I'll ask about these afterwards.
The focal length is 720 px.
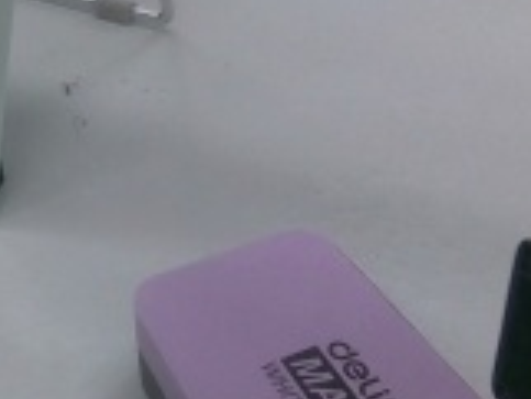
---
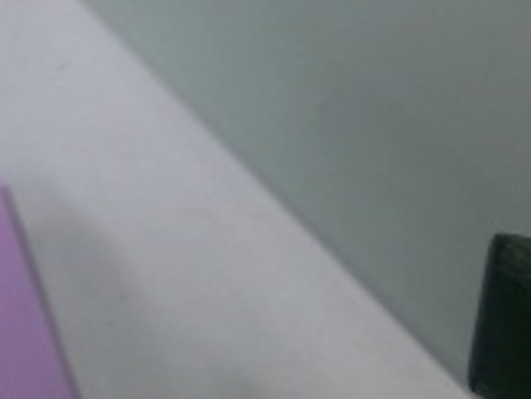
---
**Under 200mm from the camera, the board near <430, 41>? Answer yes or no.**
yes

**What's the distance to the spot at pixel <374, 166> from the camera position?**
That's 157mm.

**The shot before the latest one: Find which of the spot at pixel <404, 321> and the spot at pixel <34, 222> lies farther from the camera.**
The spot at pixel <34, 222> sits farther back.

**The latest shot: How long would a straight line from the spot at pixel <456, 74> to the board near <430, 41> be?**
Approximately 8mm.

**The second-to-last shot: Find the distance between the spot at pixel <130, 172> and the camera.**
Maybe 231mm.

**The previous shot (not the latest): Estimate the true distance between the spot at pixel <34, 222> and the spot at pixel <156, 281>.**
Around 67mm.

